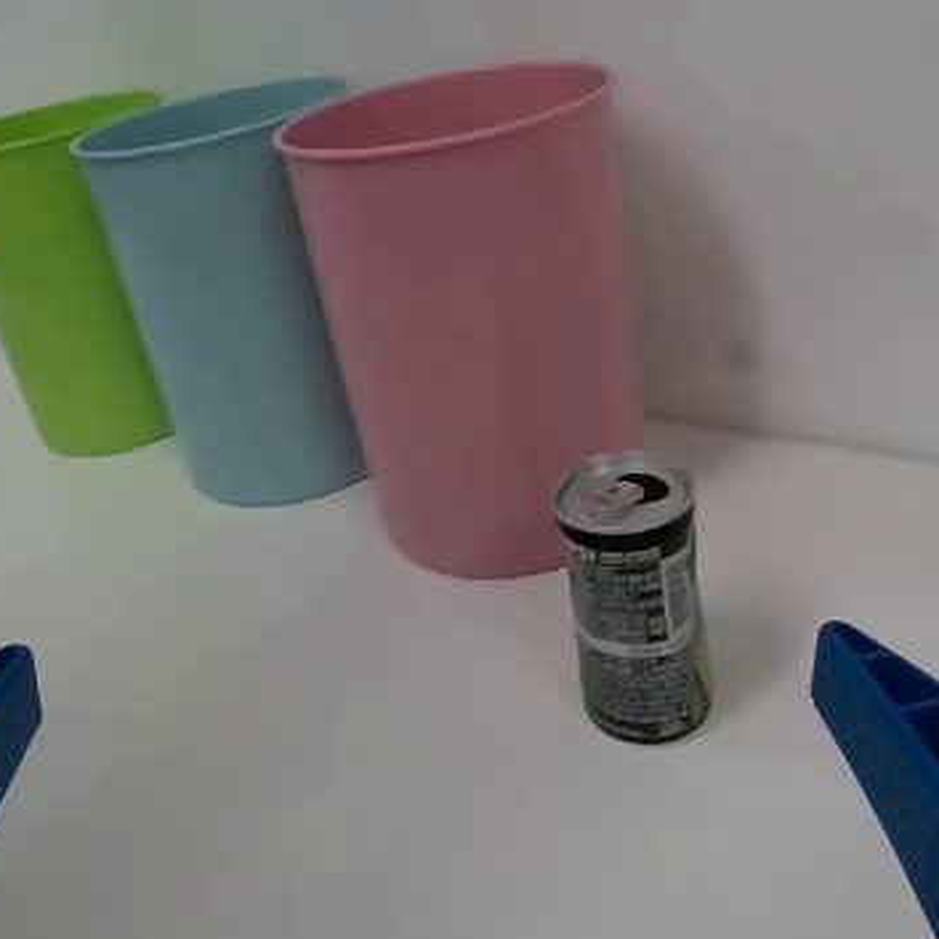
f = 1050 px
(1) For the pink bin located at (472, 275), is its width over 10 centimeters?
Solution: yes
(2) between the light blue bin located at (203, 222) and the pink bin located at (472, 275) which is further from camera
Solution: light blue bin
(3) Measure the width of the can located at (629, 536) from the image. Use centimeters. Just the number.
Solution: 4.5
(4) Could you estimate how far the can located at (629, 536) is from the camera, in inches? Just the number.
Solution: 14.2
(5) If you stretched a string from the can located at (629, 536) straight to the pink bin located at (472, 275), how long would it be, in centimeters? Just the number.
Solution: 14.5
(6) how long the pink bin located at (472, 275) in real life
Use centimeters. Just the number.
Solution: 26.8
